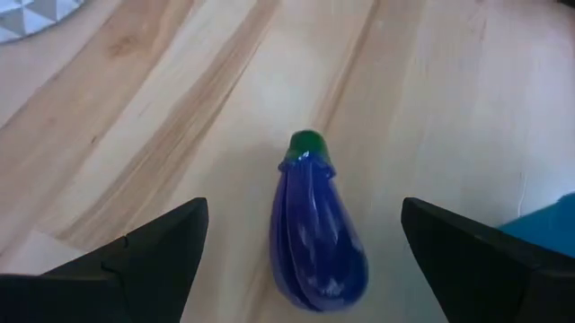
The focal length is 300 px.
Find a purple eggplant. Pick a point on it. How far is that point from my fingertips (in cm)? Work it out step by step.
Where the fingertips would meet: pixel (314, 210), depth ≈ 10.9 cm
Purple eggplant: pixel (316, 229), depth ≈ 10.3 cm
Forward = object depth − fingertip depth = 10.3 − 10.9 = -0.6 cm
Right of the fingertips ≈ 0.0 cm
Down from the fingertips ≈ 0.6 cm
Total distance = √(forward² + right² + down²) = √((-0.6)² + 0.0² + 0.6²) = 0.8 cm
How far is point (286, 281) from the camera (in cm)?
10.2
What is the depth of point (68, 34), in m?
0.16
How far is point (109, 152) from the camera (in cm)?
13.6
